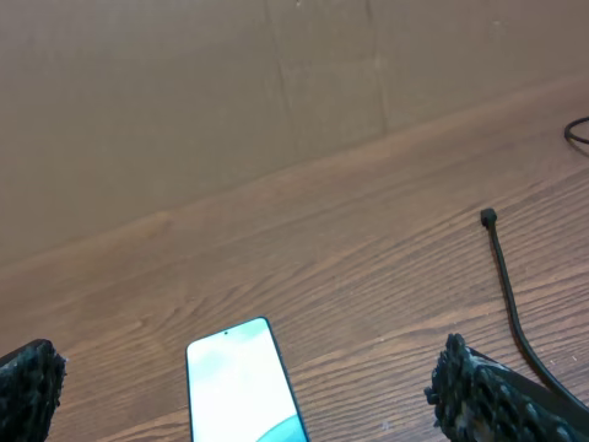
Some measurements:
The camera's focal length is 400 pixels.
how far left right up down to get on the phone seen at 237,392
Report lengths in centimeters.
=> Correction is 1.2 centimeters left and 16.6 centimeters down.
Suppose you drive the end effector forward by 6 centimeters. Would you still come up short of the phone seen at 237,392? Return a boolean.
=> True
